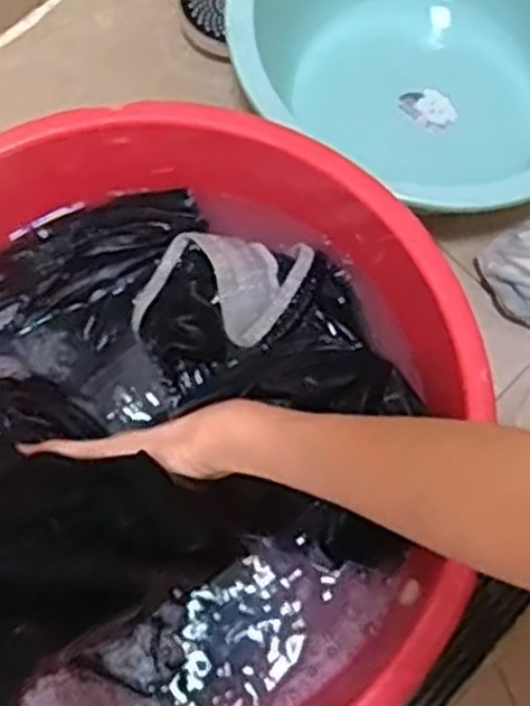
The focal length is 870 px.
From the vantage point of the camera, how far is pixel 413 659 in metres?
0.594

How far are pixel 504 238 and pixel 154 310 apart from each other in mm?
327

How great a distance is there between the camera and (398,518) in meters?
0.442

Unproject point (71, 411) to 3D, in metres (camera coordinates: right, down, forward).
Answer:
(-0.154, 0.044, 0.709)

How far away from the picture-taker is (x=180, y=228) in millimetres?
763

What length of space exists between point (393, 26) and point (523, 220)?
0.794ft

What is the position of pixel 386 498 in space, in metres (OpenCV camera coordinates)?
(0.061, 0.072, 0.444)

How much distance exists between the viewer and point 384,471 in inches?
17.33

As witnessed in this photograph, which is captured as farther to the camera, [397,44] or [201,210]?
[397,44]

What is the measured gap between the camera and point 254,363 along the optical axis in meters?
0.691

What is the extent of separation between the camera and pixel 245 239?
2.501ft

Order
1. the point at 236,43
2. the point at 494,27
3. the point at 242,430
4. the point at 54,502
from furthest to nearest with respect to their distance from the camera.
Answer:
the point at 494,27, the point at 236,43, the point at 242,430, the point at 54,502

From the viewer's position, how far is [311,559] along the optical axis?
689 millimetres

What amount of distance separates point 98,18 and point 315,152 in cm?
40.1

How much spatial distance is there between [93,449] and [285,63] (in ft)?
1.701

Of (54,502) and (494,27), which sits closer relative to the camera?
(54,502)

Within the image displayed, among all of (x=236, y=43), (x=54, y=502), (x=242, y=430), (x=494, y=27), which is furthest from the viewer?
(x=494, y=27)

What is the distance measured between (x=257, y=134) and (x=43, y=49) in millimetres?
381

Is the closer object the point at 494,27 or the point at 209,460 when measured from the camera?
the point at 209,460

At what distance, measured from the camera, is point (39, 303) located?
2.424 feet

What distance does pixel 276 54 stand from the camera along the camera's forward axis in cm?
85.5

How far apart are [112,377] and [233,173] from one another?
19.6 centimetres

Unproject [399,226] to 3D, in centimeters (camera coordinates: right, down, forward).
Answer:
(10.2, -9.6, 64.6)
